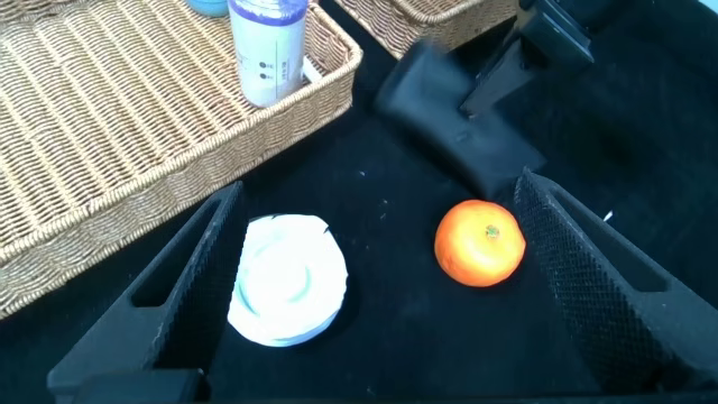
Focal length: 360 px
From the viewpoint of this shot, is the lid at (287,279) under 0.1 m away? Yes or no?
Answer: no
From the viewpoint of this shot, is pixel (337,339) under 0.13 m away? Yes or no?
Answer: no
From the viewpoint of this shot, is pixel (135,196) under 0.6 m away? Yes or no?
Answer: yes
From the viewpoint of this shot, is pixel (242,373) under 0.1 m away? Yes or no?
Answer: no
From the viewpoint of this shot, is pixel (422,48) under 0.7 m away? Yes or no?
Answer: yes
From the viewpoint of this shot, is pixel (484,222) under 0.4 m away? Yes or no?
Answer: yes
